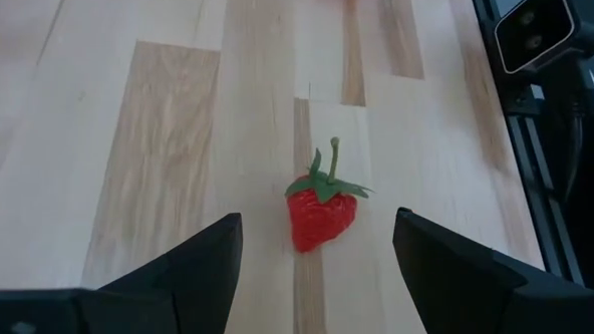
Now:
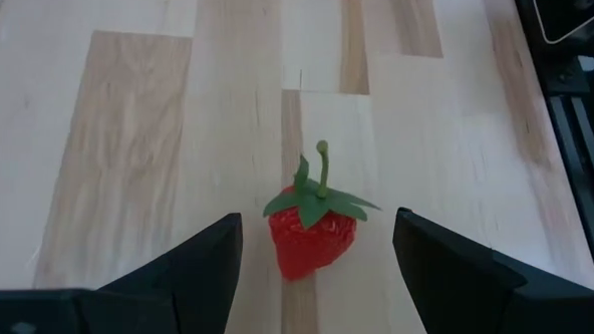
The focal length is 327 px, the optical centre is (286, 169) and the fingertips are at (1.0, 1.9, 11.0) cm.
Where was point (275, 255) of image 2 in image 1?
[289, 231]
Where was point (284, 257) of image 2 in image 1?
[298, 231]
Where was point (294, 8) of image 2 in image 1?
[304, 32]
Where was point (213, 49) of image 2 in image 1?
[237, 62]
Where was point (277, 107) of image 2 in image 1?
[290, 112]
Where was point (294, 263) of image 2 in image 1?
[305, 237]
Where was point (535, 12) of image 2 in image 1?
[497, 47]
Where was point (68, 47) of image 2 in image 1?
[115, 53]
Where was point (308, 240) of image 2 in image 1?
[318, 217]
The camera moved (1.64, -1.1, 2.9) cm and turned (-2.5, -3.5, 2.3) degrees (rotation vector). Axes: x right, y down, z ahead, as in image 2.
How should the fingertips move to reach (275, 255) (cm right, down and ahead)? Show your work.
In image 1: (289, 231)
Lens distortion: small
Corrected for the turn = (289, 231) rotated by (2.5, 3.5, -2.3) degrees = (311, 216)
Shift in y = 216 − 255 = -39 px
Pixels from centre = 216 − 169 = 47 px
Depth = (focal length × move down − pixels from centre × move ahead) ÷ shift = (327 × (-1.1) − 47 × 2.9) ÷ (-39) = (-359.7 − 136.3) ÷ (-39) = -496 ÷ (-39) = 12.7 cm
Right of the camera = (x − centre x) × depth ÷ focal length = (275 − 286) × 12.7 ÷ 327 = -0.4 cm
Down from the camera = (y − centre y) × depth ÷ focal length = (255 − 169) × 12.7 ÷ 327 = 3.3 cm
Offset = (right, down, depth) − fingertips = (-0.4, 3.3, 12.7) − (1.0, 1.9, 11.0) = (-1.4, 1.4, 1.7) cm
Between the fingers? no
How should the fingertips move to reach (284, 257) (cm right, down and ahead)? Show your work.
In image 1: (298, 231)
Lens distortion: small
Corrected for the turn = (298, 231) rotated by (2.5, 3.5, -2.3) degrees = (320, 216)
Shift in y = 216 − 257 = -41 px
Pixels from centre = 216 − 169 = 47 px
Depth = (focal length × move down − pixels from centre × move ahead) ÷ shift = (327 × (-1.1) − 47 × 2.9) ÷ (-41) = (-359.7 − 136.3) ÷ (-41) = -496 ÷ (-41) = 12.1 cm
Right of the camera = (x − centre x) × depth ÷ focal length = (284 − 286) × 12.1 ÷ 327 = -0.1 cm
Down from the camera = (y − centre y) × depth ÷ focal length = (257 − 169) × 12.1 ÷ 327 = 3.3 cm
Offset = (right, down, depth) − fingertips = (-0.1, 3.3, 12.1) − (1.0, 1.9, 11.0) = (-1.1, 1.4, 1.1) cm
Between the fingers? maybe
